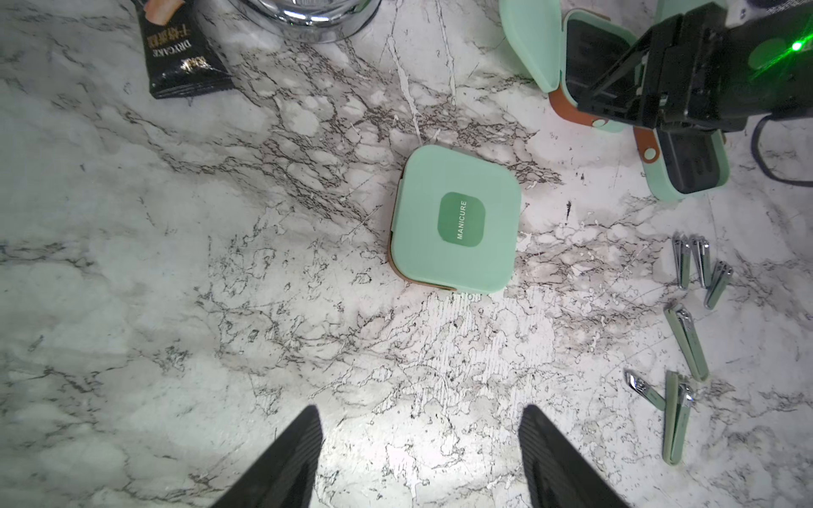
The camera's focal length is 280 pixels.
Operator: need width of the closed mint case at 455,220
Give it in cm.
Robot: About 10.5 centimetres
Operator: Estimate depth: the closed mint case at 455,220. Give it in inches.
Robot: About 8.9 inches
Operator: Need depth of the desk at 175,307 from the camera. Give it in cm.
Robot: About 20.0 centimetres
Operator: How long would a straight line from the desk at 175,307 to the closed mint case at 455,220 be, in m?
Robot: About 0.212 metres
